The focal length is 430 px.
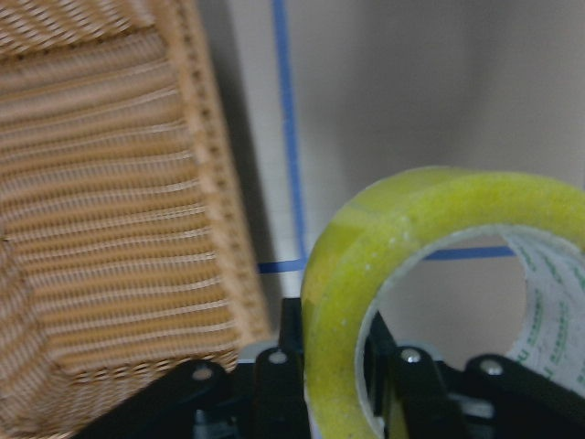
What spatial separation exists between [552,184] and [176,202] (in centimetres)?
29.1

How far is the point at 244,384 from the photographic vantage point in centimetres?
10.6

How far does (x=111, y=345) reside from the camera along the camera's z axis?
386 mm

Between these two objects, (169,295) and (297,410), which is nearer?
(297,410)

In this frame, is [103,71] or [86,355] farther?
[86,355]

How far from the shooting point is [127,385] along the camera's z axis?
380 mm

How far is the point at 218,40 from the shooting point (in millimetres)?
320

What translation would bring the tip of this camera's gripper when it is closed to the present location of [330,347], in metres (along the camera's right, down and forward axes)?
(-0.003, -0.002, -0.038)

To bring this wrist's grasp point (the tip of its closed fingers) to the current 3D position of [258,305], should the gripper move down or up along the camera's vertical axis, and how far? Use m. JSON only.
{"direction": "down", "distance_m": 0.036}

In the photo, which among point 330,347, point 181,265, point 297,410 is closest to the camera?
point 297,410

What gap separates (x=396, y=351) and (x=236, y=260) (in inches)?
9.75

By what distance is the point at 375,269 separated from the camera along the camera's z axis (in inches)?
4.62

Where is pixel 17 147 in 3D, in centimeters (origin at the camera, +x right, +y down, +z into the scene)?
(-22.3, -5.6, 33.6)

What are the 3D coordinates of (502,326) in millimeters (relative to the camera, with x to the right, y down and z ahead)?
(183, 98, 386)

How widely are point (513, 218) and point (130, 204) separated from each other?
306 mm

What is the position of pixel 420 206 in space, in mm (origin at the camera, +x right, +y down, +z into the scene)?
(32, -3, 114)

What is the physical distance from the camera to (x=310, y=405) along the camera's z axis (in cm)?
12.5

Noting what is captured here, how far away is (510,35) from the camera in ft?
1.035

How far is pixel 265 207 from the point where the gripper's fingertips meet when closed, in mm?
207

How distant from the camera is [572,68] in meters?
0.321

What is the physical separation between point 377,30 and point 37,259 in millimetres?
334

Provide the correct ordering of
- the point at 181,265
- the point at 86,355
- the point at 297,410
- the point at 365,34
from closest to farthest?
the point at 297,410 → the point at 365,34 → the point at 181,265 → the point at 86,355

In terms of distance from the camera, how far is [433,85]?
0.327 meters

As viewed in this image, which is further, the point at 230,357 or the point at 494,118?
the point at 230,357

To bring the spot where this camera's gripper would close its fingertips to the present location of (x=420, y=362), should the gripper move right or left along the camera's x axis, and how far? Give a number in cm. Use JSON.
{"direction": "right", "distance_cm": 1.9}

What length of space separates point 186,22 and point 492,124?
23.8 centimetres

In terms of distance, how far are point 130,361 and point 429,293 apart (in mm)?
277
